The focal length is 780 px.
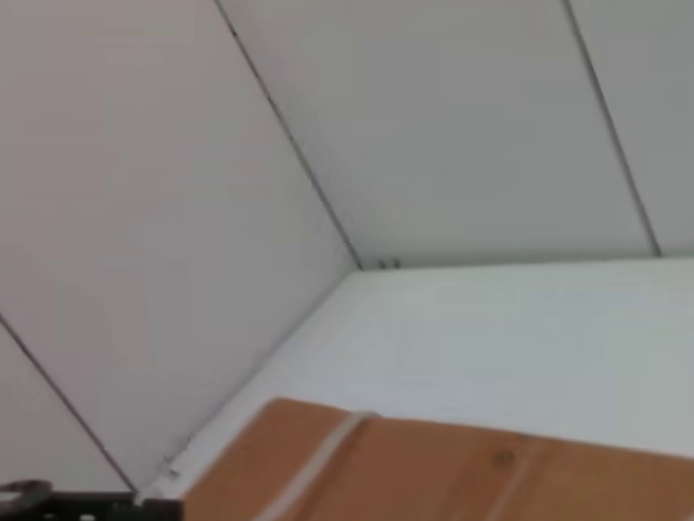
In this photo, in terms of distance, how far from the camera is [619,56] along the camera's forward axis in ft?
2.242

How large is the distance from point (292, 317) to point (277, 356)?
6.7cm

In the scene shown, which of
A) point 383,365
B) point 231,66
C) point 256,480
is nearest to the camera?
point 256,480

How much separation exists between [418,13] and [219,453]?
517mm

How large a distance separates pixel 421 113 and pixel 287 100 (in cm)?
21.5

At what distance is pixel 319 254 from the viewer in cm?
109.4

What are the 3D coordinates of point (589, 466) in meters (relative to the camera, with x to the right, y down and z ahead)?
(0.174, 0.147, 0.561)

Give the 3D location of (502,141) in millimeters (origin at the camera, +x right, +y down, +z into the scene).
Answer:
(164, -126, 825)

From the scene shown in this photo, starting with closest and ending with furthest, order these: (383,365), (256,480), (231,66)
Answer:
1. (256,480)
2. (383,365)
3. (231,66)

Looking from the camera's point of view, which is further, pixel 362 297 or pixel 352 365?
pixel 362 297

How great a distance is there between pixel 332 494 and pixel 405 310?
31.9 cm

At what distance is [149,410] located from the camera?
2.973ft

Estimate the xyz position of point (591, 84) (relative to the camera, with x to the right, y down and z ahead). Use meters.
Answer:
(0.223, -0.161, 0.717)

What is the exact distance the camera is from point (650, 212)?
2.501 feet

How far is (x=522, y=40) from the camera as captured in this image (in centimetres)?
73.6

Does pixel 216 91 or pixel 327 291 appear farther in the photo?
pixel 327 291

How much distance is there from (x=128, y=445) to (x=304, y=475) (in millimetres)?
265

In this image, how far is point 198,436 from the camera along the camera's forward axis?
93.5cm

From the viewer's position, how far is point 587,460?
56.6 cm

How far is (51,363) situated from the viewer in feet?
2.703

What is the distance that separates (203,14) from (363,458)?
0.572 meters

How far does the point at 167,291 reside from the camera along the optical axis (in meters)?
0.921
